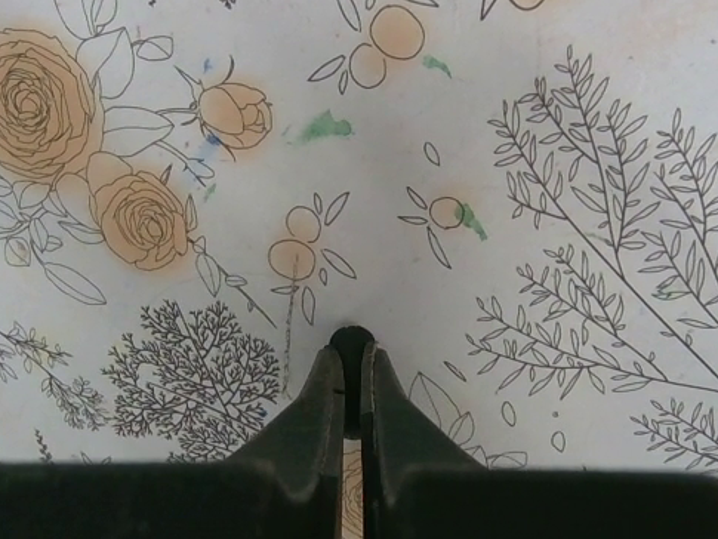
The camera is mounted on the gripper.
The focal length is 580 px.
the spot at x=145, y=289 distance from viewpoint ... 16 cm
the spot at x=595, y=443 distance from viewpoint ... 15 cm
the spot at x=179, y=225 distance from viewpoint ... 16 cm
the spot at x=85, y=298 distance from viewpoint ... 17 cm
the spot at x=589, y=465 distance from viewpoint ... 16 cm
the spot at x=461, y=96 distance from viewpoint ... 14 cm
